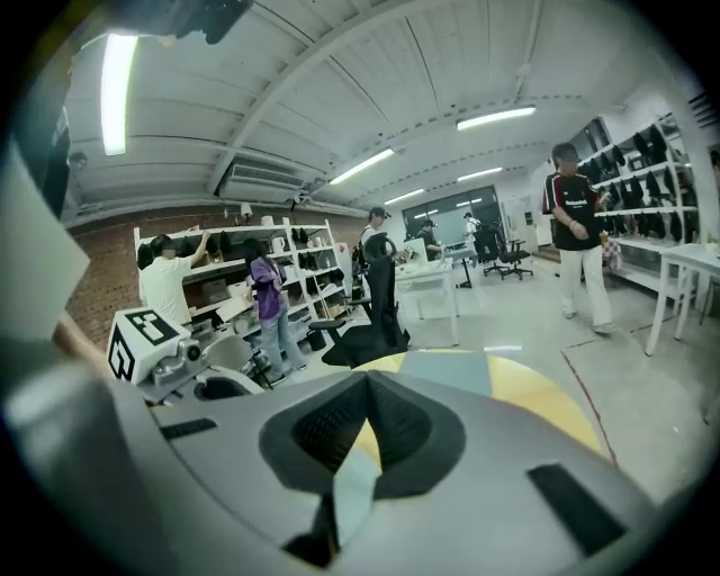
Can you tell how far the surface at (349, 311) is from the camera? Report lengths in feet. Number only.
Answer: 11.6
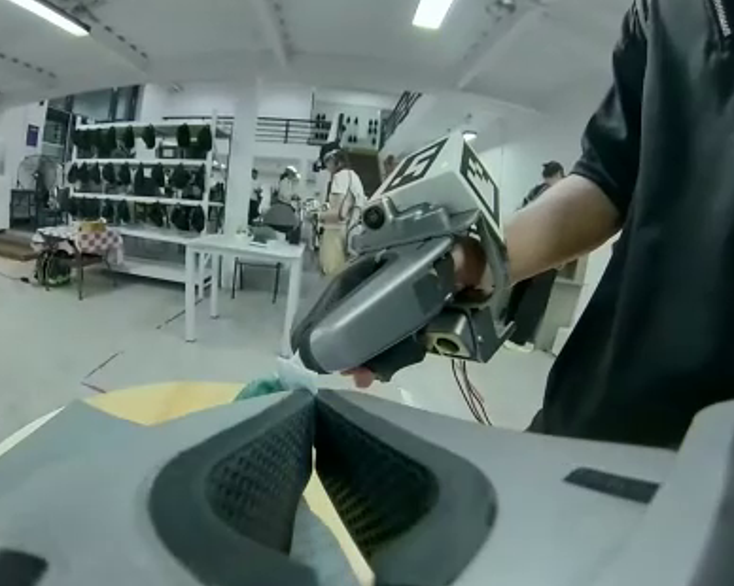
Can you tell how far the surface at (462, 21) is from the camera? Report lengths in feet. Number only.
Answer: 6.4
